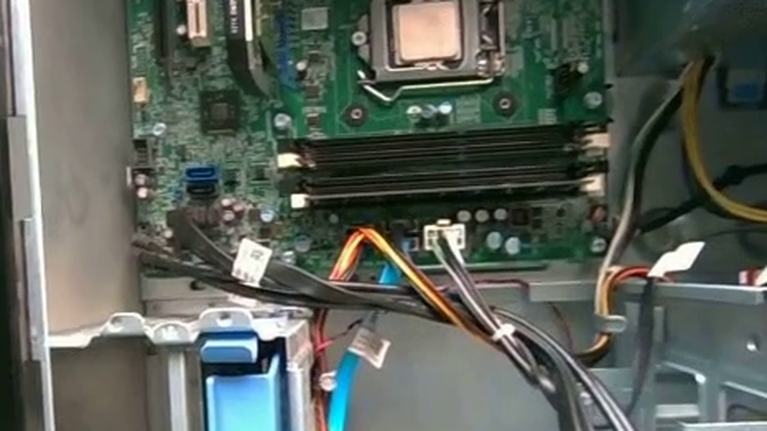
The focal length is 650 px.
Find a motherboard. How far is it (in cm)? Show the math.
Position in the image: (384, 63)
Opposite edges: (132, 84), (604, 84)
Apparent size = 604 - 132 = 472 px
Physical size ~ 24.2 cm
Distance = focal length * physical size / apparent size = 650 * 24.2 / 472 = 33.3 cm
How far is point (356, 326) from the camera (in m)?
0.30
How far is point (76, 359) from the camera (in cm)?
27.9
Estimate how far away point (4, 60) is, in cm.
19.7
